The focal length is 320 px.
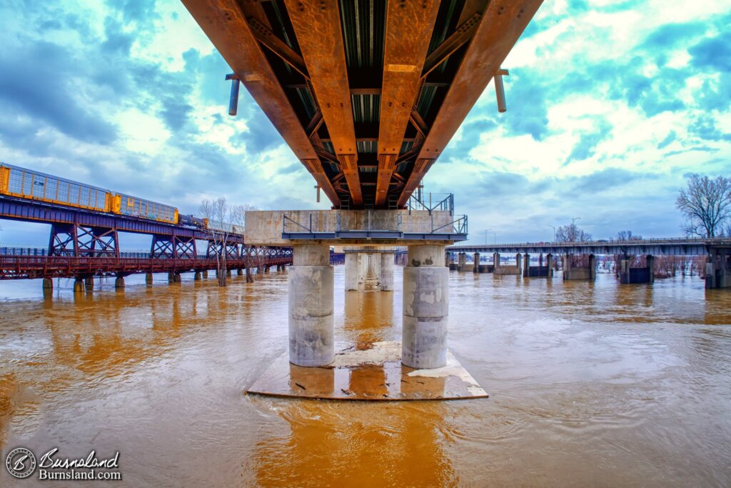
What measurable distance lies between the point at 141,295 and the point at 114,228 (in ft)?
40.4

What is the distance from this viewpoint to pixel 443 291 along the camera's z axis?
12133 millimetres

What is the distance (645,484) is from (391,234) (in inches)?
340

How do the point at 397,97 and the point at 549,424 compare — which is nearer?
the point at 397,97

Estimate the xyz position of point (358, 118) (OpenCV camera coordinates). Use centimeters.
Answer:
(-18, -328, 849)

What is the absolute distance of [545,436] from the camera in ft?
25.1

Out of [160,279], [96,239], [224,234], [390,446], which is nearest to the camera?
[390,446]

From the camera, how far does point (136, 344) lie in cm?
1537

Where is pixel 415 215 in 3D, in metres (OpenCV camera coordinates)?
(2.03, -1.15, 13.05)

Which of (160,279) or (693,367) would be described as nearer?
(693,367)

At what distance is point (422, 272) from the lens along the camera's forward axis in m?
12.1

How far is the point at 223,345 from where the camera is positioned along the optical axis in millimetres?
15180

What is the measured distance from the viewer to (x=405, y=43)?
4430 millimetres

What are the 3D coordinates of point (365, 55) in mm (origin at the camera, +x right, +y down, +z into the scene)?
(-7, -3441, 5906)

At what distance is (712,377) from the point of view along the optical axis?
11.7m

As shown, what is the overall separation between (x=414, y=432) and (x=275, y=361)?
6.70m

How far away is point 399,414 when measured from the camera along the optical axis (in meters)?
8.70

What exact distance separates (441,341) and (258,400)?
6548 mm

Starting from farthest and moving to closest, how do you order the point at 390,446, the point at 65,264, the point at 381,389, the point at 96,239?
the point at 96,239
the point at 65,264
the point at 381,389
the point at 390,446

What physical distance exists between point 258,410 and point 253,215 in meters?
7.52

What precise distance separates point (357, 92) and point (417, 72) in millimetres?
1541

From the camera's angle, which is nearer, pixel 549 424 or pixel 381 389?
pixel 549 424

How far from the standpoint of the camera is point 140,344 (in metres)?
15.4
